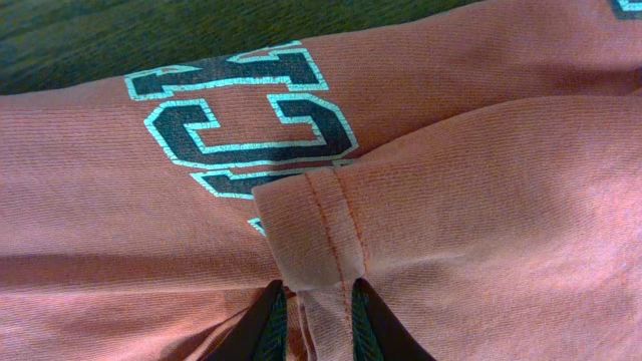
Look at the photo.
(1) How far away does the folded-over sleeve hem seen at (x=312, y=226) sit from the point where this was shot?
A) 3.8 centimetres
B) 38.1 centimetres
C) 17.7 centimetres
D) 8.2 centimetres
Solution: D)
(2) Straight-line distance, the surface at (x=77, y=18) to the folded-over sleeve hem seen at (x=312, y=226)?
A) 4.2 centimetres
B) 8.4 centimetres
Solution: B)
(3) Guess how far the surface at (x=66, y=208) is from the lens.
A) 8.5 centimetres
B) 4.8 centimetres
Solution: A)
(4) In this picture, how far from the camera is the surface at (x=51, y=72)?
A) 5.1 centimetres
B) 9.0 centimetres
Solution: B)
(5) Is the surface at (x=77, y=18) more than 20 centimetres from where the picture was taken?
A) Yes
B) No
Solution: B)
(6) distance camera the surface at (x=419, y=188)
A) 1.3 centimetres
B) 4.5 centimetres
C) 2.4 centimetres
D) 8.3 centimetres
Solution: D)
(7) Would the surface at (x=620, y=68) be more than 20 centimetres from the camera in this shot?
A) No
B) Yes
Solution: A)
(8) What distance is there between the surface at (x=558, y=21) and the surface at (x=304, y=260)?
A) 6.6 centimetres
B) 2.9 centimetres
C) 4.4 centimetres
D) 9.9 centimetres
Solution: D)
